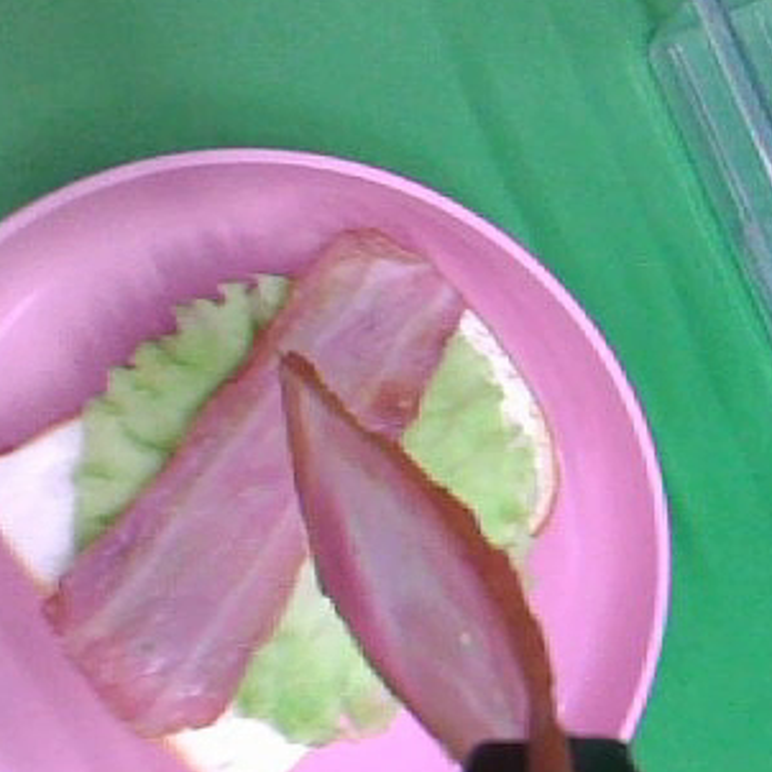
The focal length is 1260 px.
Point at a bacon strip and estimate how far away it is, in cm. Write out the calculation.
Pixel: (167, 604)
Edge pixels: (105, 699), (410, 254)
Span in pixels = sqrt((410 - 105)**2 + (699 - 254)**2) = 539 px
Real span ~ 13.4 cm
Distance from the camera = focal length * real span / span in pixels = 1260 * 13.4 / 539 = 31.3 cm
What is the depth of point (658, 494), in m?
0.351
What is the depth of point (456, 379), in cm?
33.4
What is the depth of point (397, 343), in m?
0.326
